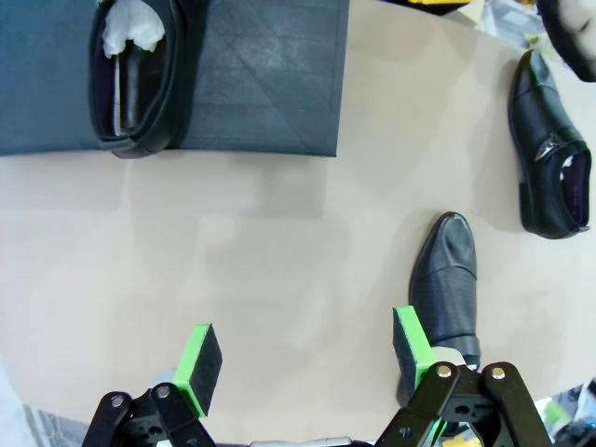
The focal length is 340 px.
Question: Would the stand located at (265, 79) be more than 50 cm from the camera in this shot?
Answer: No

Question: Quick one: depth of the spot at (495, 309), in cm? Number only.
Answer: 41.9

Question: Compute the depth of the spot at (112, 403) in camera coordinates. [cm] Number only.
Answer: 8.4

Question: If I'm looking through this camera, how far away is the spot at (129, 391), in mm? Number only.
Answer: 372

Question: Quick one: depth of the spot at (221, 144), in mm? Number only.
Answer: 296

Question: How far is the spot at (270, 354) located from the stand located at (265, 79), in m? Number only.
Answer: 0.303

